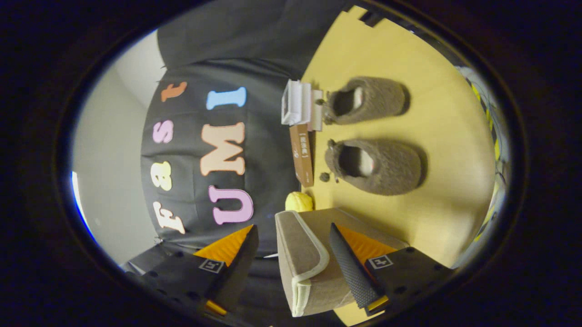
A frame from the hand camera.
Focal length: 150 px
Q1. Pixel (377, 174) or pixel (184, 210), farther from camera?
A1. Pixel (184, 210)

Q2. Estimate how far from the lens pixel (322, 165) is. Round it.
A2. 52 cm

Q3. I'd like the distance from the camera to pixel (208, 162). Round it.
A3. 91 cm

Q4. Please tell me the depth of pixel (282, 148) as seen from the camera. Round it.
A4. 98 cm

